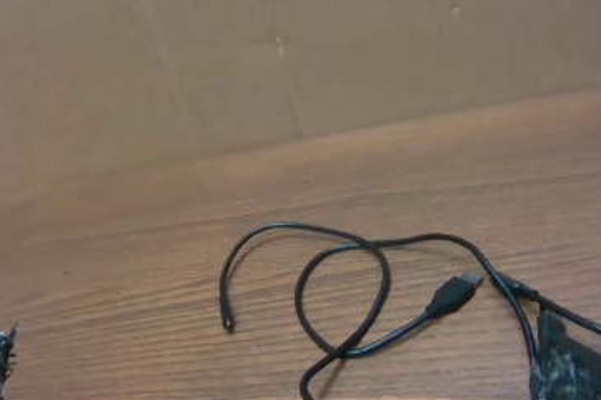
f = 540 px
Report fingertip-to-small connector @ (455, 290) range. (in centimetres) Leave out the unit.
28.4
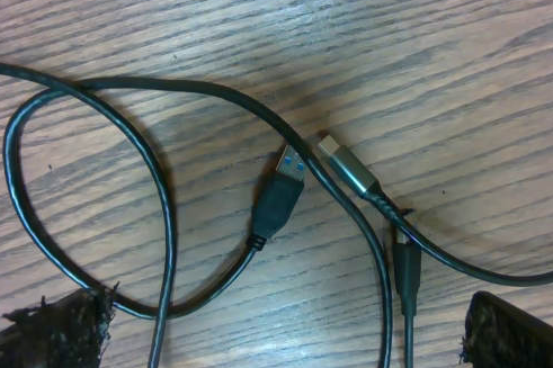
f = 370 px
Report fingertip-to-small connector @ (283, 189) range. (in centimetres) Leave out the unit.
6.5
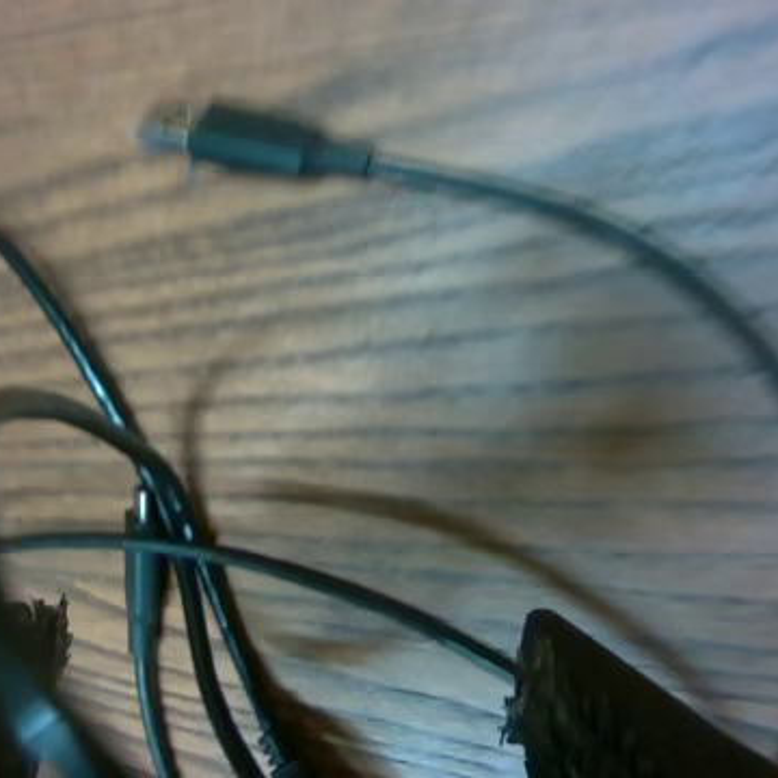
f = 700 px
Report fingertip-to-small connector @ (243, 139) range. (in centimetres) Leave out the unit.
9.8
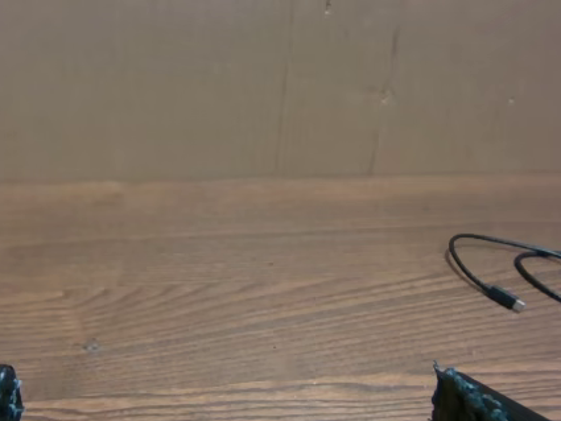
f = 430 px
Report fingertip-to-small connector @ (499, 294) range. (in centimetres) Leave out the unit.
38.8
